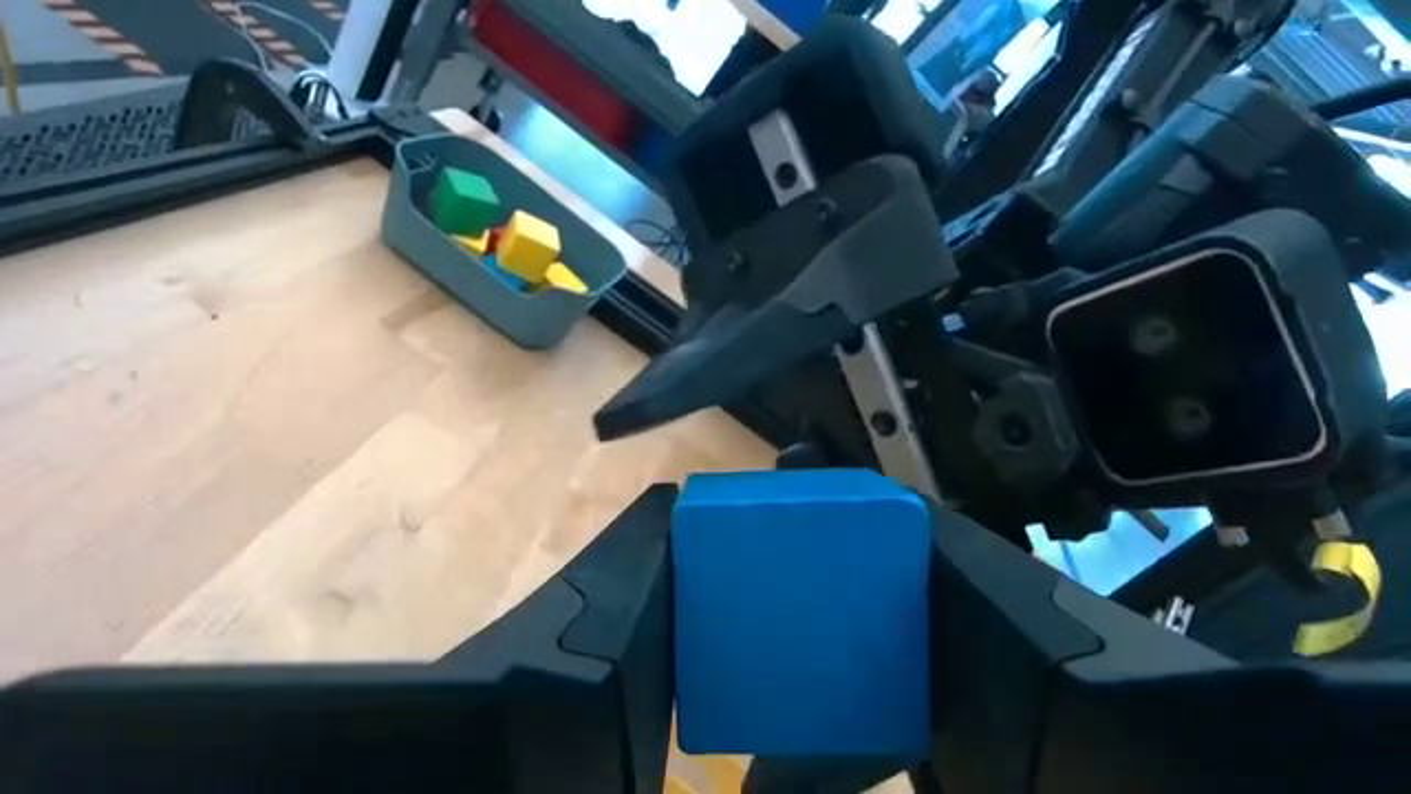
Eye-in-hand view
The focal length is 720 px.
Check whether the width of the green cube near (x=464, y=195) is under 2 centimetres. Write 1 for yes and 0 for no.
0
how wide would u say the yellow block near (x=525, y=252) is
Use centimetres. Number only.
4
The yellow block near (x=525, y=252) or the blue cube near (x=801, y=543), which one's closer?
blue cube
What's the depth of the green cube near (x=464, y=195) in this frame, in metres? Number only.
0.44
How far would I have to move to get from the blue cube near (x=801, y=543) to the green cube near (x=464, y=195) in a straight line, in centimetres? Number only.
42
